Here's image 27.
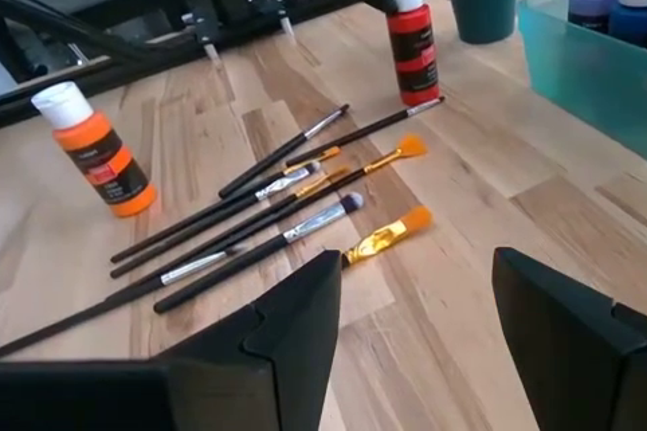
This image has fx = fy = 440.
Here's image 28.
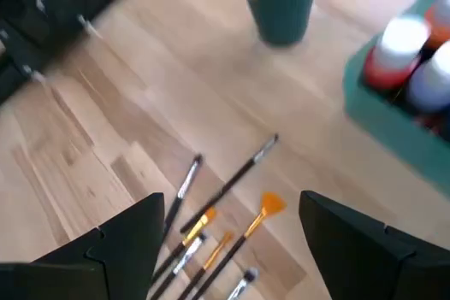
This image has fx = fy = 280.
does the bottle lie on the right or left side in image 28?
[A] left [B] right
[B]
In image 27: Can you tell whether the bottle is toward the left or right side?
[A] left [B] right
[A]
